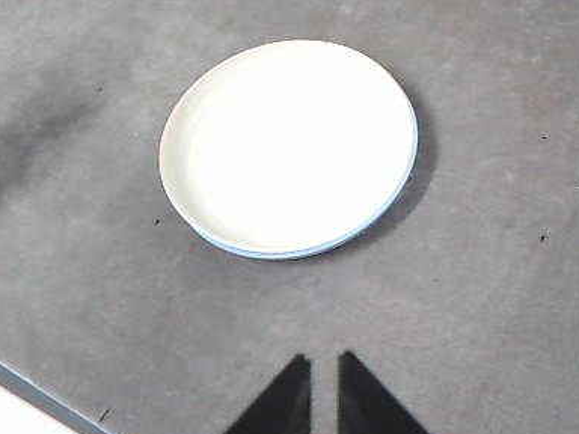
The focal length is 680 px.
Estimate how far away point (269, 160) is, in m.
0.543
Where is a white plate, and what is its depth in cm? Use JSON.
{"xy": [287, 143], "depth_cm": 54.8}
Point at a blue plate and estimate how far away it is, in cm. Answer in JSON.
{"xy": [391, 192], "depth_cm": 49.9}
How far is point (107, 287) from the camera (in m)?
0.533
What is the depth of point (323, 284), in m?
0.490
